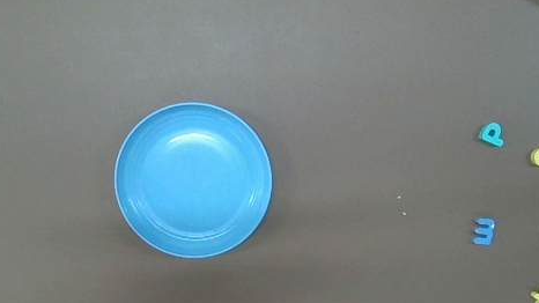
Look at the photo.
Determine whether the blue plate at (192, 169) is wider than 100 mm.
yes

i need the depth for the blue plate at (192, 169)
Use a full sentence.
In camera coordinates, the blue plate at (192, 169) has a depth of 58.0 cm.

